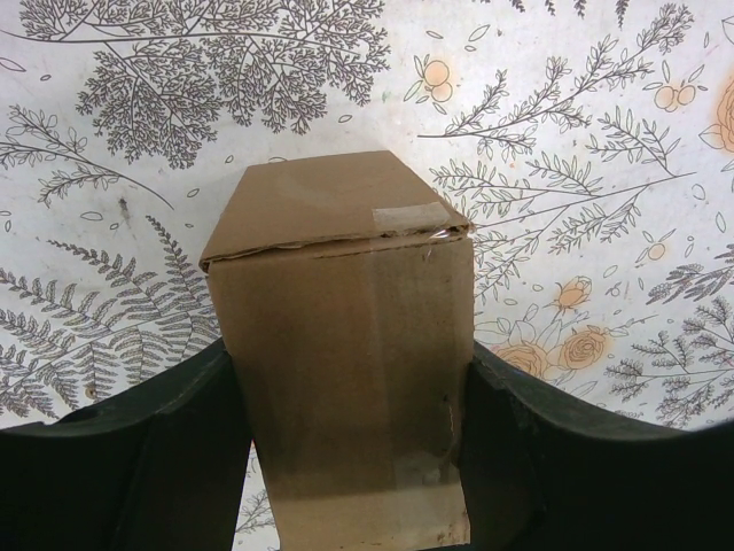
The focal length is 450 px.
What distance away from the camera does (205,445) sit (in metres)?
0.092

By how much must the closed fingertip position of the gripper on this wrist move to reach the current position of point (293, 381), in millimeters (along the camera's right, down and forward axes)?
(-15, 8, -37)

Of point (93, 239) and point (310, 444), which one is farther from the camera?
point (93, 239)

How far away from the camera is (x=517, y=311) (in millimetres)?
236

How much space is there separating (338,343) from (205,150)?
115 millimetres

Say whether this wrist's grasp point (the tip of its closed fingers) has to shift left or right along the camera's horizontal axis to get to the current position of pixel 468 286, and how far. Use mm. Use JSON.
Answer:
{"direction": "right", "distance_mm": 28}

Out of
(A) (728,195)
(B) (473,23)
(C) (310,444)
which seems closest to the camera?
(C) (310,444)

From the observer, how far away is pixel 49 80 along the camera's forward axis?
0.541 ft

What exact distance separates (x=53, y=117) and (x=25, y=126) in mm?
11

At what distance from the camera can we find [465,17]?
0.173 meters

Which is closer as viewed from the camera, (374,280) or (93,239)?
(374,280)

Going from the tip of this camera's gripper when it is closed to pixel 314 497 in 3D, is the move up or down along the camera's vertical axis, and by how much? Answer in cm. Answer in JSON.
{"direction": "down", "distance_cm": 4.4}

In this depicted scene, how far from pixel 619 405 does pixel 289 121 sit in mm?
256

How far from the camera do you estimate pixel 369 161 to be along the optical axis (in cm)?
17.2

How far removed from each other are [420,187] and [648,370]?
0.220 m

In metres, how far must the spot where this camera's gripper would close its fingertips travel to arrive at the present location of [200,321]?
0.099

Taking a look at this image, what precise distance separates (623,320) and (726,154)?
0.094m

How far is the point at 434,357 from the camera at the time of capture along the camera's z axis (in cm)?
11.3

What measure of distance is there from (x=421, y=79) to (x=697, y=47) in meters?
0.120

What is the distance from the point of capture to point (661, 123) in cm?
20.1

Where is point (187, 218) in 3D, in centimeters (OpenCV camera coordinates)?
(-7.4, -2.6, 19.3)

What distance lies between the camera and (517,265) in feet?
0.734

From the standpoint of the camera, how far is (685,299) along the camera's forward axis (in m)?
0.247

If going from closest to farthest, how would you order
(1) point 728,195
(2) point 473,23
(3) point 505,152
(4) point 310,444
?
(4) point 310,444 < (2) point 473,23 < (3) point 505,152 < (1) point 728,195

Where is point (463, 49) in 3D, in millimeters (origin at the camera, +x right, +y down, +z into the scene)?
(42, -91, 178)

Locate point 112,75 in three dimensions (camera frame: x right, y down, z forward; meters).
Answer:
(-0.092, -0.077, 0.167)
